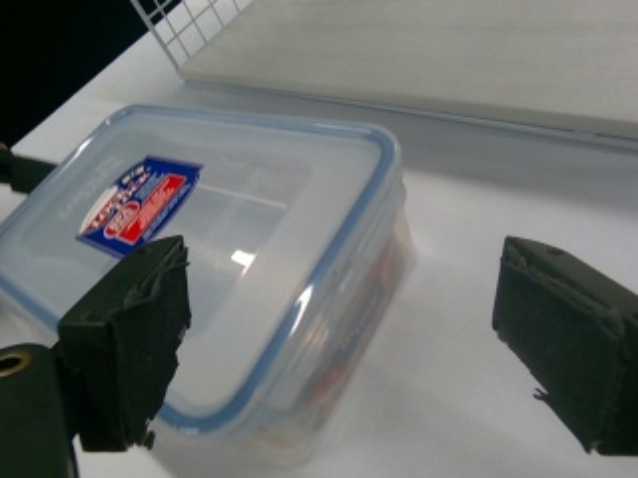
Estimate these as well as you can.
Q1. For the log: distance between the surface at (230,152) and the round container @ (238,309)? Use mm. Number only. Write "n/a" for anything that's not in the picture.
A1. n/a

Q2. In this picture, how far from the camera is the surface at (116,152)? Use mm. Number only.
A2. 220

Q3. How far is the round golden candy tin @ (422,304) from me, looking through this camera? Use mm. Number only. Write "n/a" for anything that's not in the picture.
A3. n/a

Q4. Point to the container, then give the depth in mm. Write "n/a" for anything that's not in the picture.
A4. (222,249), 153 mm

